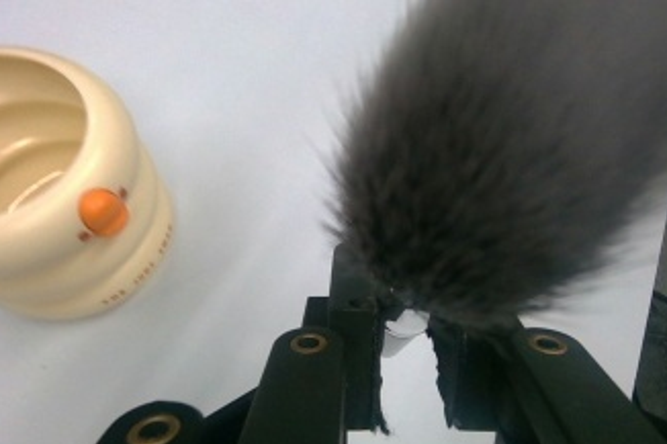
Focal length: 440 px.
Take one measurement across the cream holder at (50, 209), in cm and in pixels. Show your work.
Physical size ≈ 12.2 cm
Edges: (50, 56), (50, 318)
Size in the image = 318 - 56 = 262 px
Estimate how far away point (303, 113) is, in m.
0.313
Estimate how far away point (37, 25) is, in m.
0.307
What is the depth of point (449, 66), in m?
0.062
